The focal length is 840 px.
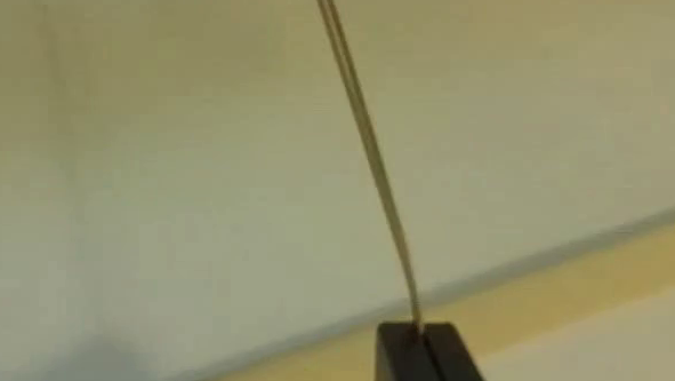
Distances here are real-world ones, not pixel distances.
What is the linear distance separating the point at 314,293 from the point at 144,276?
57 millimetres

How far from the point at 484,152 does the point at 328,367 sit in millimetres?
106

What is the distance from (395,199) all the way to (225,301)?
0.244ft

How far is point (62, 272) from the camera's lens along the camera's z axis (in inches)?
10.20

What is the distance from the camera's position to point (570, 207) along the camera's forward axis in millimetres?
324

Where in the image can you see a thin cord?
(340, 54)

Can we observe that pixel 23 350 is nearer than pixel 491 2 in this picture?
Yes

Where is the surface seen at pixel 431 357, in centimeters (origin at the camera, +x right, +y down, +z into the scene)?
(1.7, 3.0, 14.9)

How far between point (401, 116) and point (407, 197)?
0.107ft

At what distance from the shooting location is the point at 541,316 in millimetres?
303

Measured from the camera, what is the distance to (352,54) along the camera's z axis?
1.060 ft

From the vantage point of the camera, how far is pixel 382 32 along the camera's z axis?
33.1cm

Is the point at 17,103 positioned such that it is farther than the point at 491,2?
No

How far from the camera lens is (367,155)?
0.307 meters

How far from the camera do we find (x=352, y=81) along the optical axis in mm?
316

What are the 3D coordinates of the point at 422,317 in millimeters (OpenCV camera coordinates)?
(29, 44, 289)

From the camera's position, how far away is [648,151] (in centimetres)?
34.6
